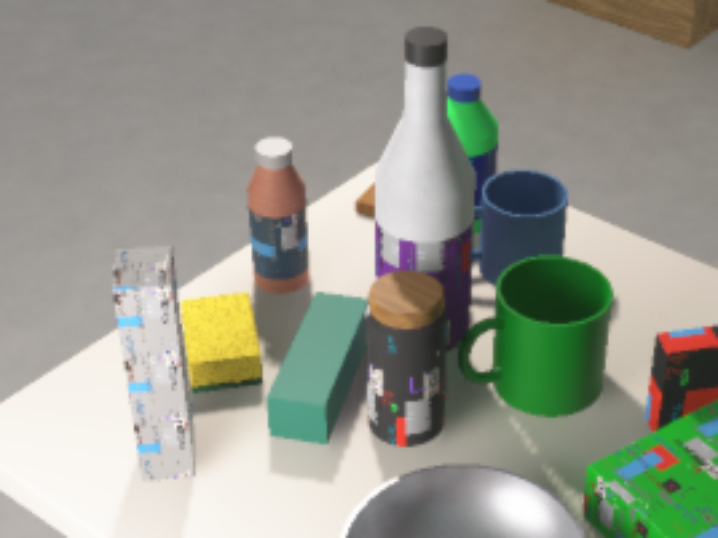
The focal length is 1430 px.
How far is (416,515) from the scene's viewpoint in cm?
101.8

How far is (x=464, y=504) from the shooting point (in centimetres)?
102.4

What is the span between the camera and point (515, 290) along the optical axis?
1.150 meters

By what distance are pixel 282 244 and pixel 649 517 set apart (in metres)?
0.422

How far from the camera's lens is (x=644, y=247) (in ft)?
4.297

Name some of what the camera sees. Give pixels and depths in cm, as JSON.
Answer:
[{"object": "block", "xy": [317, 368], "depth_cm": 111.7}, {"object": "mug", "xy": [539, 351], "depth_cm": 108.9}, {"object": "bottle", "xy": [277, 220], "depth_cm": 121.7}]

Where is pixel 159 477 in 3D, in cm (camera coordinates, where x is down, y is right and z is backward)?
(15.7, -14.9, -107.8)

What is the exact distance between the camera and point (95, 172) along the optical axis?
2.931m

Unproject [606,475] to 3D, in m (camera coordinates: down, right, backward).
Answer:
(0.146, 0.176, -0.999)

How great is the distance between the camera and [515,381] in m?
1.119

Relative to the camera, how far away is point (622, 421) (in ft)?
3.672

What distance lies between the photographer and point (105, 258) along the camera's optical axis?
2.691 m

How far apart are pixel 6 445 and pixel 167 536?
0.165 m
